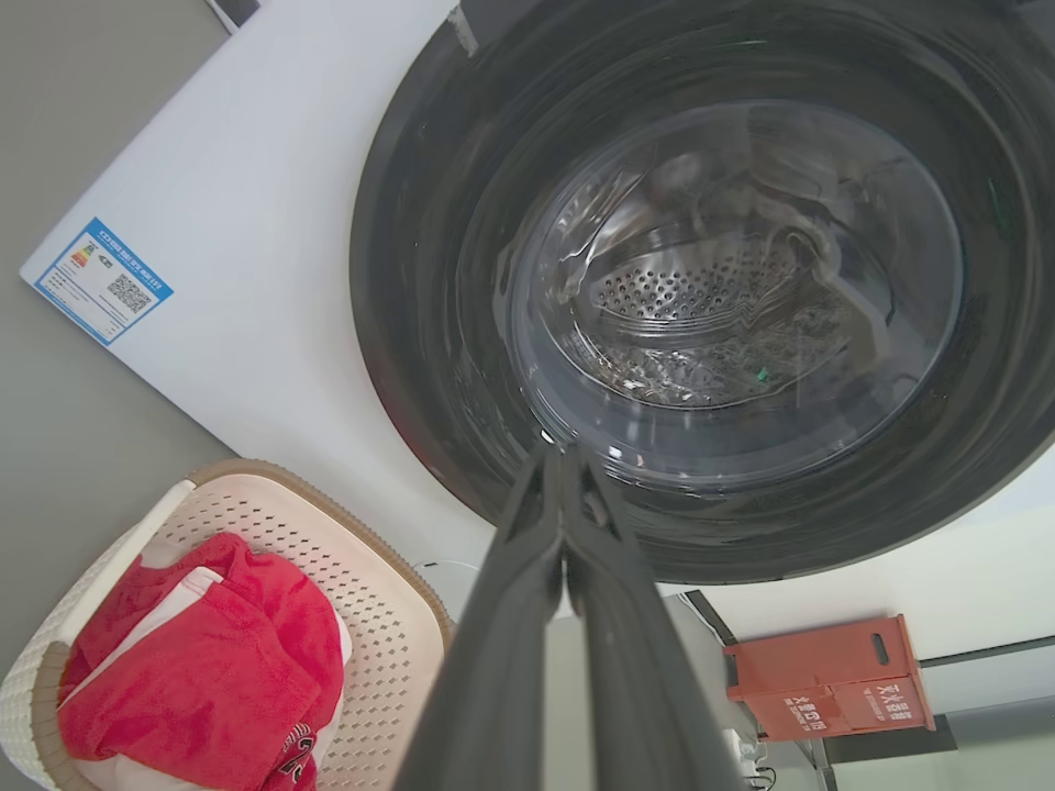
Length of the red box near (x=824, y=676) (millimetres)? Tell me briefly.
Measured along its longest side, the red box near (x=824, y=676) is about 418 mm.
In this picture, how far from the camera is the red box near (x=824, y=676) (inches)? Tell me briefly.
Along the camera's viewing axis, the red box near (x=824, y=676) is 47.1 in out.
